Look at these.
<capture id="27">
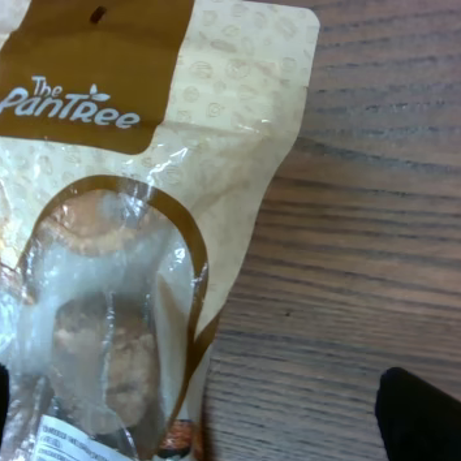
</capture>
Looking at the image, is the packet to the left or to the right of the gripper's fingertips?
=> Left
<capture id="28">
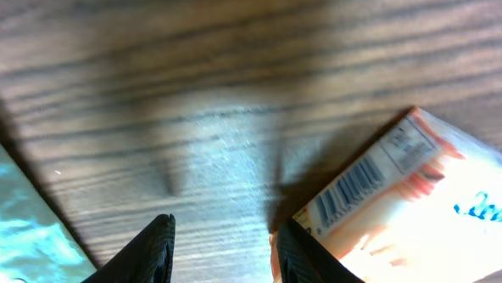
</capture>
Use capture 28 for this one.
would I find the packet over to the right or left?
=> Right
